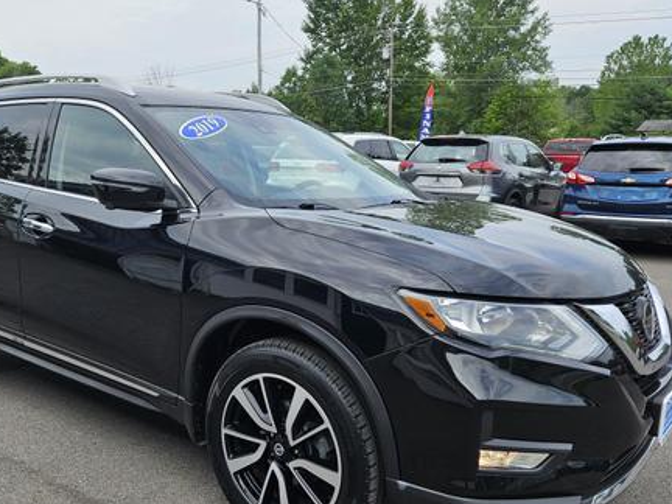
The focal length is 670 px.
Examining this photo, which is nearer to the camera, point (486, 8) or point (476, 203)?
point (476, 203)

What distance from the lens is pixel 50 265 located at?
9.99ft

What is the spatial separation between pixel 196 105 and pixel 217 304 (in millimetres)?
1196

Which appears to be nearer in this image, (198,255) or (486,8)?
(198,255)

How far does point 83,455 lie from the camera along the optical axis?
9.89 ft

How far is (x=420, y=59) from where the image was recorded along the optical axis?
54.3 meters

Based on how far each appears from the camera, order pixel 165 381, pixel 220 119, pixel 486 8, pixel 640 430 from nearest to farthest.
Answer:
pixel 640 430
pixel 165 381
pixel 220 119
pixel 486 8

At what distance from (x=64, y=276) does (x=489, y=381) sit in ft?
6.49

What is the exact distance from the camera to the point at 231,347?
8.48 ft

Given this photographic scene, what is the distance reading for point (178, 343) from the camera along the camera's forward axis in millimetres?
2602

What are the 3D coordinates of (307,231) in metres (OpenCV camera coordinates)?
(-0.10, -0.07, 2.40)

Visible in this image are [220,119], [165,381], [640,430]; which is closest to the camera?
[640,430]

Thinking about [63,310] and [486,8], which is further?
[486,8]

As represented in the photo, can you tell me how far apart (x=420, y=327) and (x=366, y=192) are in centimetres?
129

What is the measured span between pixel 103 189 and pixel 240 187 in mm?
545

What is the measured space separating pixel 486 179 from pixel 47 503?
858cm

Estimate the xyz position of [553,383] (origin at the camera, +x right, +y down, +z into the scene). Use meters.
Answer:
(0.63, 0.39, 2.02)

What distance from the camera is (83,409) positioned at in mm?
3532

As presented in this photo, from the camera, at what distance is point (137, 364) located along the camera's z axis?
9.11 feet

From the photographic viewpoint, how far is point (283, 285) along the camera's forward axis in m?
2.29

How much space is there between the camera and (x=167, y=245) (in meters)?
2.63

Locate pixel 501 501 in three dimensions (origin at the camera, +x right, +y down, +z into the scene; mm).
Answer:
(492, 747, 2045)

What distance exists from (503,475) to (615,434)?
38 centimetres
